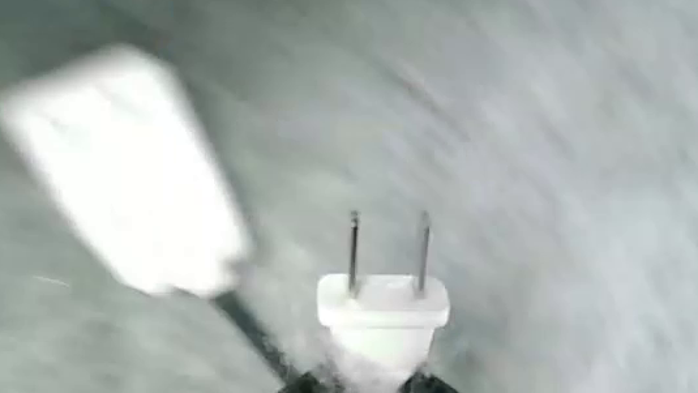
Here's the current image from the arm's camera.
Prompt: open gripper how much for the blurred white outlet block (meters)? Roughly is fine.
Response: Around 0.04 m across.

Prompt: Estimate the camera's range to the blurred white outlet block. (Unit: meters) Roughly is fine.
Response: Estimated at 0.15 m.

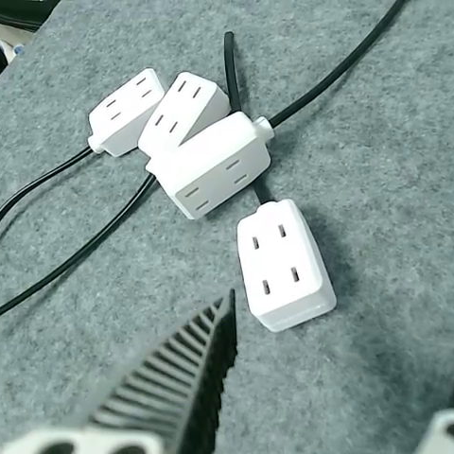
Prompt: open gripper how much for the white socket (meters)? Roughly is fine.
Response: Around 0.03 m across.

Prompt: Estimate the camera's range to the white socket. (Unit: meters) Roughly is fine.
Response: Estimated at 0.15 m.

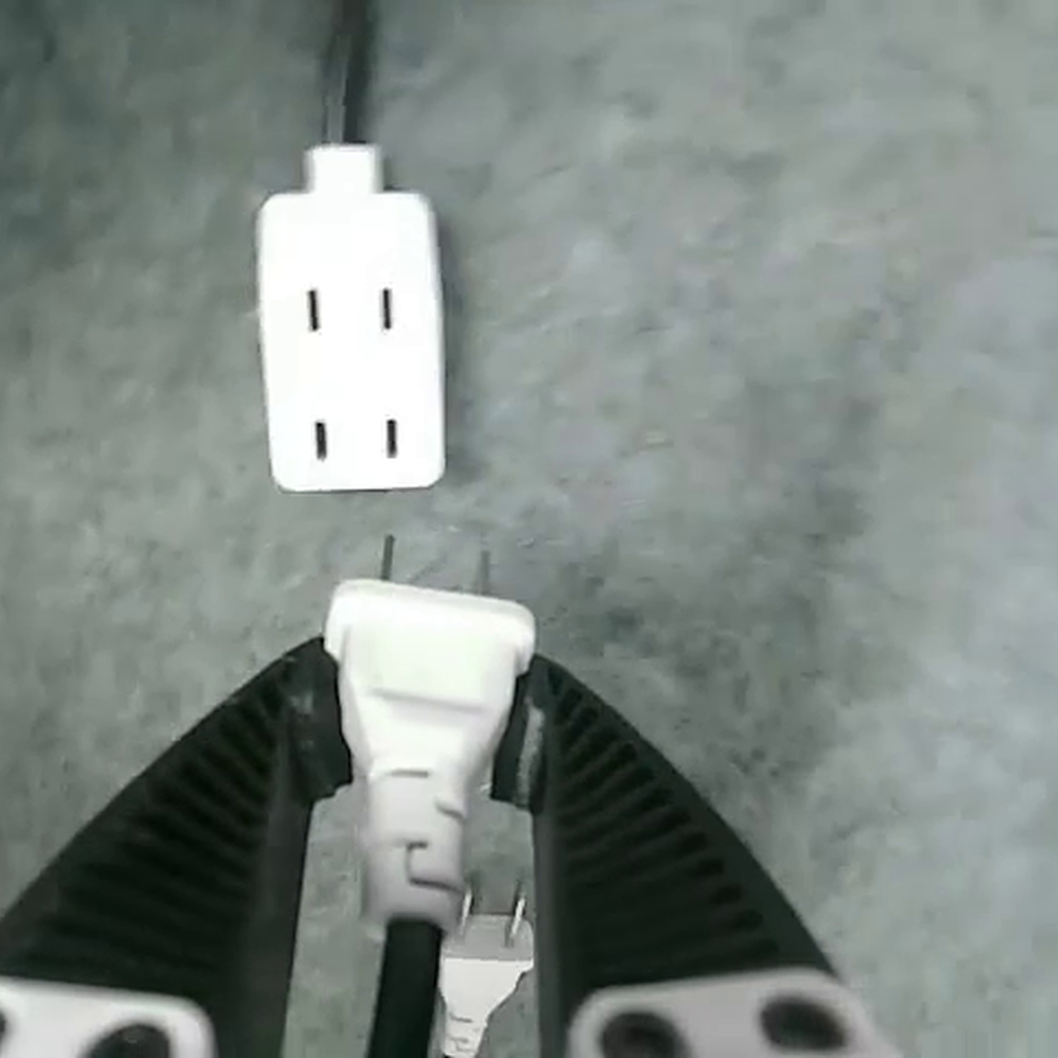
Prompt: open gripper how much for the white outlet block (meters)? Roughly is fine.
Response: Around 0.03 m across.

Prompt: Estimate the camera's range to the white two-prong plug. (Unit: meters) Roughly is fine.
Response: Estimated at 0.12 m.

